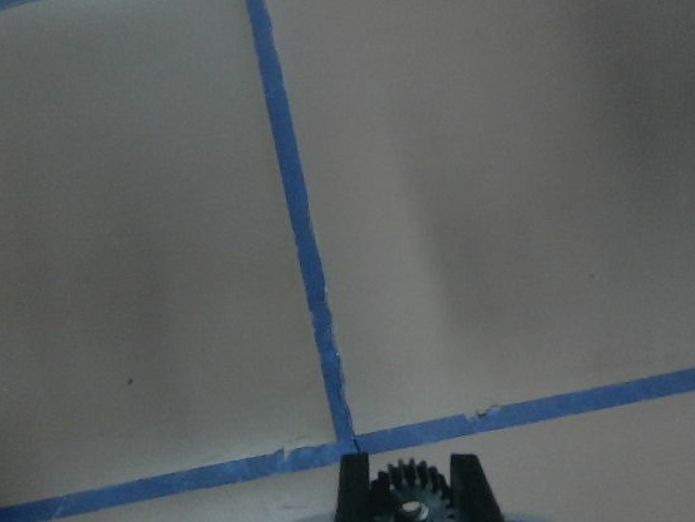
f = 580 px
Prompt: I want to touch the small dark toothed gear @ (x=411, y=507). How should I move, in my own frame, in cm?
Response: 0.0 cm right, 0.2 cm down and 0.5 cm back

